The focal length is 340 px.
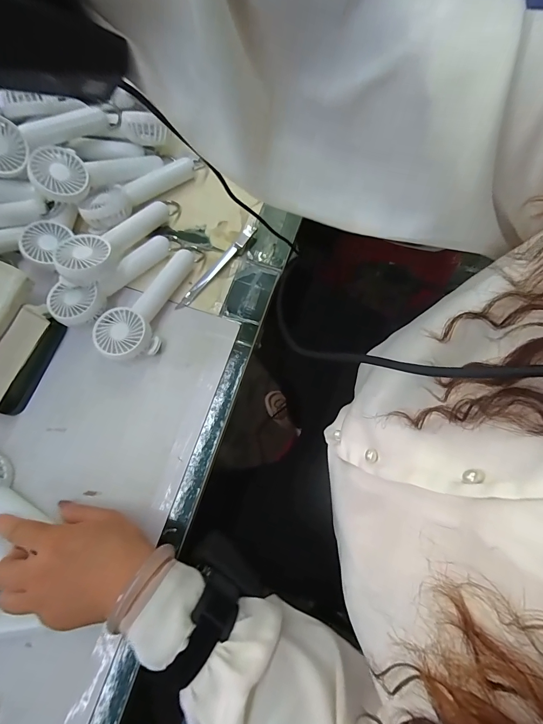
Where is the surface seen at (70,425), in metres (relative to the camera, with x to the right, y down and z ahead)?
(-0.219, 0.070, 0.374)

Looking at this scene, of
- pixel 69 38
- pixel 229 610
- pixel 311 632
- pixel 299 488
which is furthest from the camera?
pixel 299 488

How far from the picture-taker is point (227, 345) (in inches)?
15.50

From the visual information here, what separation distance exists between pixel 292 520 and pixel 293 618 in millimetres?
272

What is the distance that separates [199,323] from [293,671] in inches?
12.99

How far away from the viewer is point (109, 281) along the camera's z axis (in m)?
0.385

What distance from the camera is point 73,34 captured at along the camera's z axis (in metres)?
0.148

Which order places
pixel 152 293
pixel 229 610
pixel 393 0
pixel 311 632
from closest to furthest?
pixel 393 0
pixel 229 610
pixel 311 632
pixel 152 293

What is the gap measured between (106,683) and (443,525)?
0.337 metres

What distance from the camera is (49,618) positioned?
270 millimetres

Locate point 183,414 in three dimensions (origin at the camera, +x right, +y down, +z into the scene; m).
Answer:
(-0.097, 0.058, 0.379)

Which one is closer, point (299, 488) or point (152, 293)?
point (152, 293)

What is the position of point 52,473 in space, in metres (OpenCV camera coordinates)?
(-0.228, 0.116, 0.355)

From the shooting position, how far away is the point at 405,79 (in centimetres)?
17.6

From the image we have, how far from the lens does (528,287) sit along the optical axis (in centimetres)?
16.7

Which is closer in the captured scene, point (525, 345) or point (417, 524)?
point (525, 345)

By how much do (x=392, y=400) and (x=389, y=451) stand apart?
0.113ft

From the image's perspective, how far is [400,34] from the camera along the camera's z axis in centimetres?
17.1

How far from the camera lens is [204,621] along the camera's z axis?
10.46 inches

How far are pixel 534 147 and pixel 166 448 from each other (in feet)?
1.225

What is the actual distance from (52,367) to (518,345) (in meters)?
0.432

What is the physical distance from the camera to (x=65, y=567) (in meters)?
0.272

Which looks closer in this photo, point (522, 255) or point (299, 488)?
point (522, 255)
